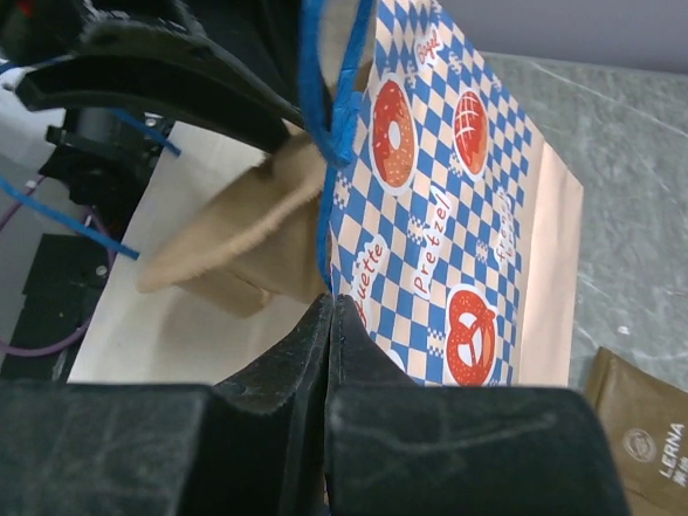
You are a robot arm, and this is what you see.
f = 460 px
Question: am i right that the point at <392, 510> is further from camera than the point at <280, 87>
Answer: no

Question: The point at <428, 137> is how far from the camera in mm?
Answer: about 214 millimetres

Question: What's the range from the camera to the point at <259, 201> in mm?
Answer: about 230 millimetres

